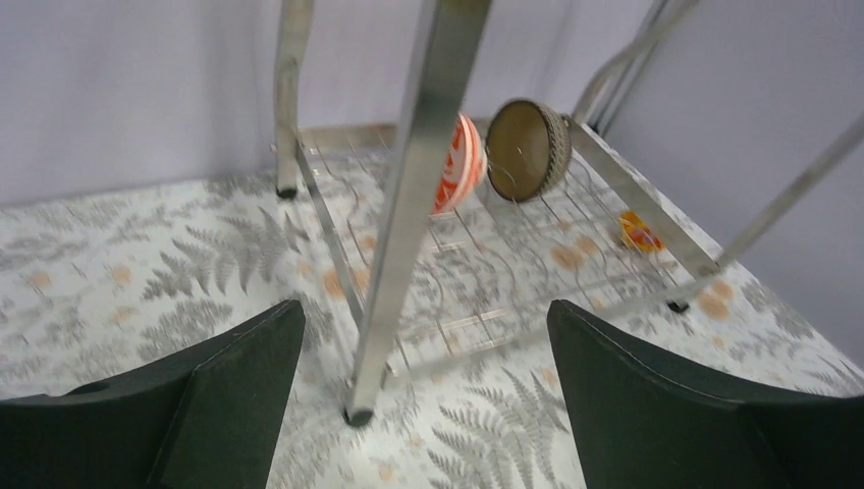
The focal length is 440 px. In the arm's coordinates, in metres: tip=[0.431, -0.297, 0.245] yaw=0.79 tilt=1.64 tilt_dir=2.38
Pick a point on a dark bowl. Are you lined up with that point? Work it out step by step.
Dark bowl: at (526, 149)
Going straight down, the gripper lands: below the image
Gap right in the image ≈ 0.128 m
Gap up in the image ≈ 0.313 m
Image right, in the arm's axes = (cos(yaw), sin(yaw)) = (cos(0.79), sin(0.79)) = (0.704, 0.710)
Image up, in the arm's axes = (-sin(yaw), cos(yaw)) = (-0.710, 0.704)
Move = gap right · image right + gap up · image up = 0.128 · (0.704, 0.710) + 0.313 · (-0.710, 0.704) = (-0.132, 0.311) m
Goal = tip + move = (0.431, -0.297) + (-0.132, 0.311) = (0.299, 0.014) m
Length of the move = √((-0.132)² + 0.311²) = 0.338 m
Lined up (within 0.02 m)? 0.338 ≥ 0.02, so no
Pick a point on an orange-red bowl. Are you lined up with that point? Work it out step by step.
Orange-red bowl: at (461, 164)
Going straight down, the gripper lands: below the image
Gap right in the image ≈ 0.049 m
Gap up in the image ≈ 0.242 m
Image right, in the arm's axes = (cos(yaw), sin(yaw)) = (cos(0.79), sin(0.79)) = (0.704, 0.710)
Image up, in the arm's axes = (-sin(yaw), cos(yaw)) = (-0.710, 0.704)
Move = gap right · image right + gap up · image up = 0.049 · (0.704, 0.710) + 0.242 · (-0.710, 0.704) = (-0.137, 0.205) m
Goal = tip + move = (0.431, -0.297) + (-0.137, 0.205) = (0.294, -0.092) m
Length of the move = √((-0.137)² + 0.205²) = 0.247 m
Lined up (within 0.02 m)? 0.247 ≥ 0.02, so no
